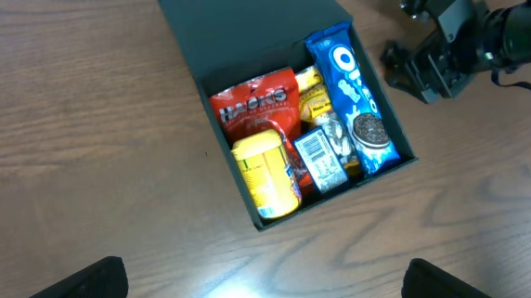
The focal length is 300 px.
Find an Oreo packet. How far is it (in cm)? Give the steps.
Location: (329, 42)
Edges: (326, 30), (378, 169)
Size in the image = √((378 − 326)² + (169 − 30)²) = 148 px
Real size ≈ 16.9 cm
Distance from the camera = focal length × real size / size in the image = 300 × 16.9 / 148 = 34.3 cm
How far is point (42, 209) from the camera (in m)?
0.37
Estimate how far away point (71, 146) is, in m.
0.39
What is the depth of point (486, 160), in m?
0.43
